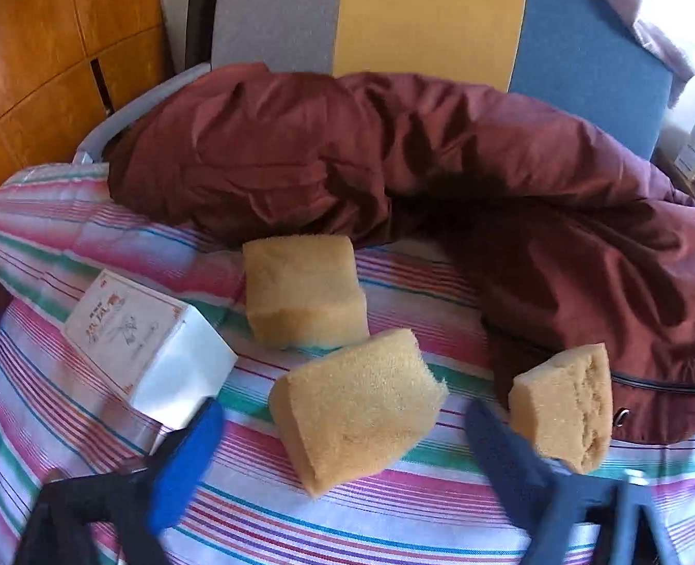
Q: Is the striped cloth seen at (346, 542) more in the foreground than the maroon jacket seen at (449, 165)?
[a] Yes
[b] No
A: a
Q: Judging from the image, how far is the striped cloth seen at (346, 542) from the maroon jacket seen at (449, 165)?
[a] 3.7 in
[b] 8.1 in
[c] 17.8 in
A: b
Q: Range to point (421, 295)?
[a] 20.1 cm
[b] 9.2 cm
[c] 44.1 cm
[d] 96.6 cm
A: a
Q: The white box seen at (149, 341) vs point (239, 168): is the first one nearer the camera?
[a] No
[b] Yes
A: b
